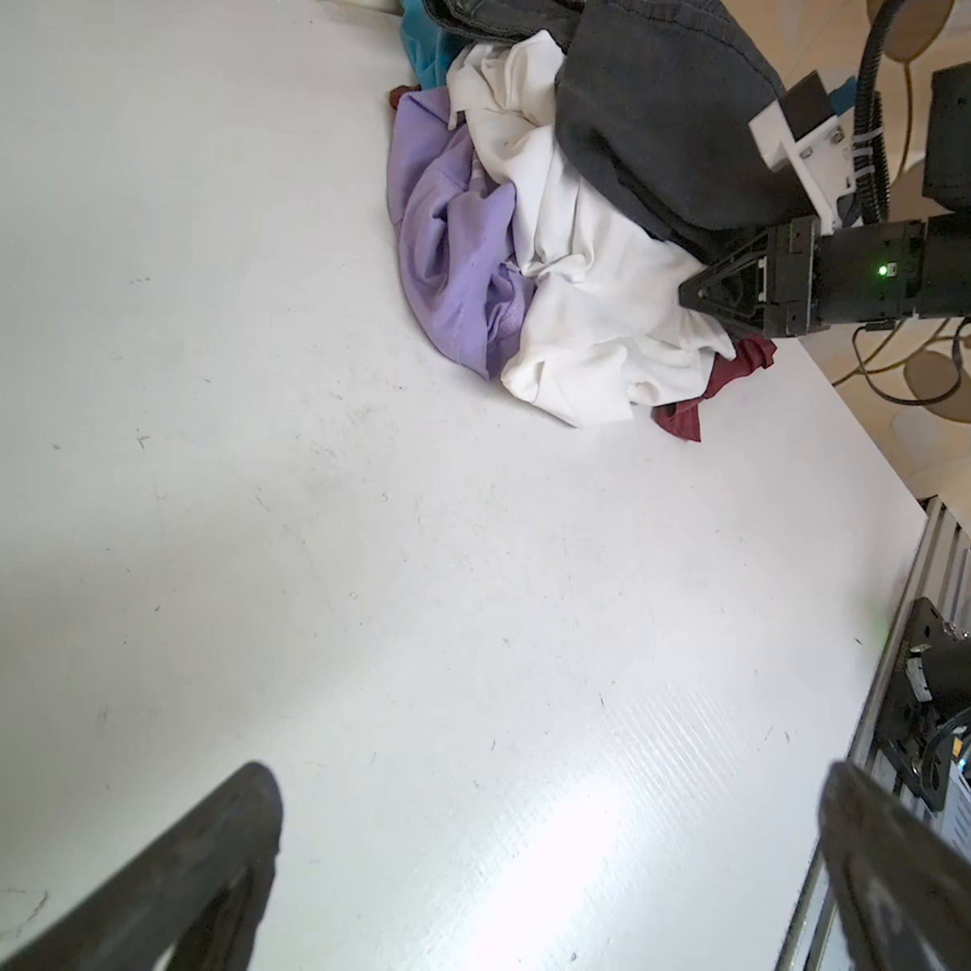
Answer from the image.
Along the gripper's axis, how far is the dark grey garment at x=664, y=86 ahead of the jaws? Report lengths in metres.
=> 0.412
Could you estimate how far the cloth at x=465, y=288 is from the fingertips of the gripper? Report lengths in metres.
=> 0.309
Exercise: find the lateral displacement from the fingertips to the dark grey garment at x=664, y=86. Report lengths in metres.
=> right by 0.088
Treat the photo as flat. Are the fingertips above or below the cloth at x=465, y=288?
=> below
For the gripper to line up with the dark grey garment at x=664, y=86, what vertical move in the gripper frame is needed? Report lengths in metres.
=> up by 0.153
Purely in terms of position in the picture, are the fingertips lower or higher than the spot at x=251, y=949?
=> higher
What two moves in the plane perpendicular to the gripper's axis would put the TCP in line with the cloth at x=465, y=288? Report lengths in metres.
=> left by 0.051, then up by 0.036
